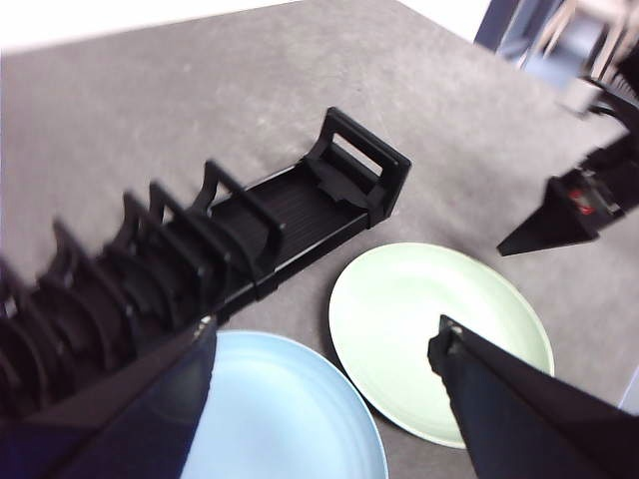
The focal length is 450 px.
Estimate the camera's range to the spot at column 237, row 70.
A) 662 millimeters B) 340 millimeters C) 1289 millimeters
A
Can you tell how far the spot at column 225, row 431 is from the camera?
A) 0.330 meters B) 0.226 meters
A
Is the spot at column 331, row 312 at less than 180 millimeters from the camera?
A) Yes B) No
B
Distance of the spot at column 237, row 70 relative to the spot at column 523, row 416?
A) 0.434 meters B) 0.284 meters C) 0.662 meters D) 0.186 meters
C
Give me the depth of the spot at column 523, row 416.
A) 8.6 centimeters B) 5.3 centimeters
A
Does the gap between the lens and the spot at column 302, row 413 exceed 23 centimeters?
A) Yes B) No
A
